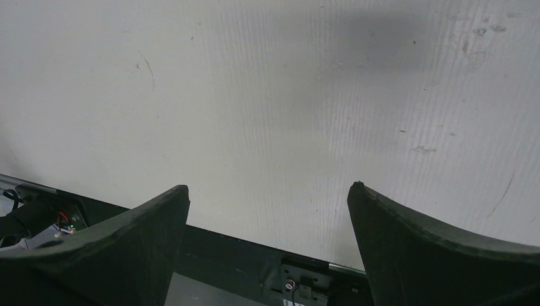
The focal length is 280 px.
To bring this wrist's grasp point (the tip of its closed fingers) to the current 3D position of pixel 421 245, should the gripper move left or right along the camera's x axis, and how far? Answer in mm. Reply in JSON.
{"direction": "right", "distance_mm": 44}

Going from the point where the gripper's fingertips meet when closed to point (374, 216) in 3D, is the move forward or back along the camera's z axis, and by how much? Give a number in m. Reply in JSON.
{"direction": "back", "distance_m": 0.037}

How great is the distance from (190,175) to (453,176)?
294mm

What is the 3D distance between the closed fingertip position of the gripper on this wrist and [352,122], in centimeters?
13.2

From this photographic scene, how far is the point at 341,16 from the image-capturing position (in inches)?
8.35

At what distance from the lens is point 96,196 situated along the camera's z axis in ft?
1.59

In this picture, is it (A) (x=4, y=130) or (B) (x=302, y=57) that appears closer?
(B) (x=302, y=57)

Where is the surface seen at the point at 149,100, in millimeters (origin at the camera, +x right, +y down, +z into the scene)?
(-145, -66, 329)

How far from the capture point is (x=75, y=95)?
378 millimetres

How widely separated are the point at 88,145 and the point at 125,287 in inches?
16.41

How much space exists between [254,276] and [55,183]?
426mm

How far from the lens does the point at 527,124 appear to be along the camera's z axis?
0.652 ft

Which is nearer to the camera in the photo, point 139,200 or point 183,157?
point 183,157

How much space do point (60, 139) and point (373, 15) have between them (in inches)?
19.25

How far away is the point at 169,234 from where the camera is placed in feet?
0.39

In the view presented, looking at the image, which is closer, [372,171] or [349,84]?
[349,84]

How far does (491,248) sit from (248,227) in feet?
1.07

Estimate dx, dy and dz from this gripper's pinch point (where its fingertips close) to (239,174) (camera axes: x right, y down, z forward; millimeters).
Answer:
(-36, 5, 180)

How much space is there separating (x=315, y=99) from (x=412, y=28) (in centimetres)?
9.1

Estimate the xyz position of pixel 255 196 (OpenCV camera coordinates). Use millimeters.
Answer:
(-19, 49, 335)

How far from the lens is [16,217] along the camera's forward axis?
0.51 metres

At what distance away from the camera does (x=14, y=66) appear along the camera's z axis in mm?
399

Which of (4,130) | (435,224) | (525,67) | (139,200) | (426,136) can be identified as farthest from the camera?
(4,130)

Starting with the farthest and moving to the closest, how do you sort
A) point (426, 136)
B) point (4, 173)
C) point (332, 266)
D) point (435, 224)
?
1. point (4, 173)
2. point (332, 266)
3. point (426, 136)
4. point (435, 224)

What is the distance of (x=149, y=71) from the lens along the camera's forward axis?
30.8 centimetres

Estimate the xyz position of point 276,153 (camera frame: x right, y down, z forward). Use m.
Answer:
(0.007, -0.002, 0.294)

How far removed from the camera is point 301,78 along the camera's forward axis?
0.809 feet
